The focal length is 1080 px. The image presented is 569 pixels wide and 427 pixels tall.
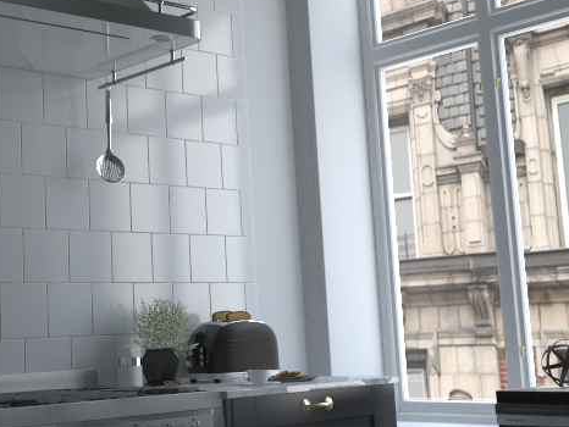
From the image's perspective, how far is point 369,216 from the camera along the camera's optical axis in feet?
14.1

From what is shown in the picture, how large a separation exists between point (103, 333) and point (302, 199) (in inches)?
41.4

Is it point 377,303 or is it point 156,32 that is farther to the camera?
point 377,303

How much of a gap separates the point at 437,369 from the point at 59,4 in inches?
82.8

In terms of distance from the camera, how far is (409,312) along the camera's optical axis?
4.23 metres

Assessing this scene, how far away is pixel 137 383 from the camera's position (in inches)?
131

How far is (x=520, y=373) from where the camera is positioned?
3837mm

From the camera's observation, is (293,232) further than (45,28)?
Yes

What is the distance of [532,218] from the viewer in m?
3.86

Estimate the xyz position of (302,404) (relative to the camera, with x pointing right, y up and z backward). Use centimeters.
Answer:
(5, -55, -316)

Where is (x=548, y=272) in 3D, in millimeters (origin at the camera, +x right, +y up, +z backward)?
(898, -199, -3815)

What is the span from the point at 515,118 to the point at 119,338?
5.26 ft

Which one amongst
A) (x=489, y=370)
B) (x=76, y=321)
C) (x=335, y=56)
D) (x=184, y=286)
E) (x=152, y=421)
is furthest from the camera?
(x=335, y=56)

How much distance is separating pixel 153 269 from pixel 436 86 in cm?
134

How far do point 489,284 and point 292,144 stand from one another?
2.92ft

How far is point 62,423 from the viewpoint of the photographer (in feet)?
8.53

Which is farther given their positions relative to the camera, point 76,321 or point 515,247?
point 515,247

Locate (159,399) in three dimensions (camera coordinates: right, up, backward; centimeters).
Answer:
(-33, -48, -281)

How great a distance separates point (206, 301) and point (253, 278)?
0.79 feet

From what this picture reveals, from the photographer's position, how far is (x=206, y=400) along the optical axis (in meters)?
2.93

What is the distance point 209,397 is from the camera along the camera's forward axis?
116 inches

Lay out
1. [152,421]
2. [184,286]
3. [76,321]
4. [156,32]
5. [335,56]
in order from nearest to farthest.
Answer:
[152,421] → [156,32] → [76,321] → [184,286] → [335,56]

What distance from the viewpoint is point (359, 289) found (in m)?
4.21
